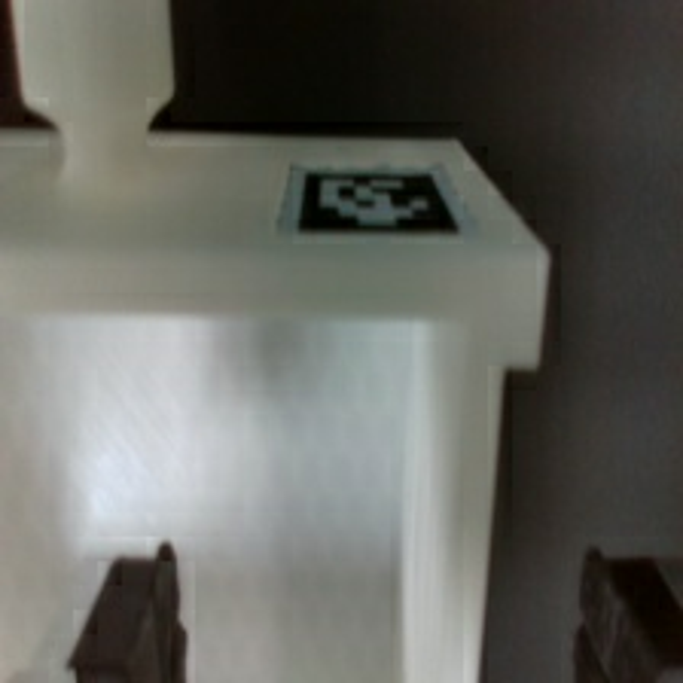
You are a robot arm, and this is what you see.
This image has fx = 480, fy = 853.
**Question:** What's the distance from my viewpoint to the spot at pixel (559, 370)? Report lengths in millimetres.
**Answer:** Its depth is about 104 mm.

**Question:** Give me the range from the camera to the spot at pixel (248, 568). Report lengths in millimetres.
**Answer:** Around 111 mm.

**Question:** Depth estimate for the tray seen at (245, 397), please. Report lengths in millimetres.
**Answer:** The depth is 102 mm.

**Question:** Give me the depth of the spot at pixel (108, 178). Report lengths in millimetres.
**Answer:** About 65 mm from the camera.

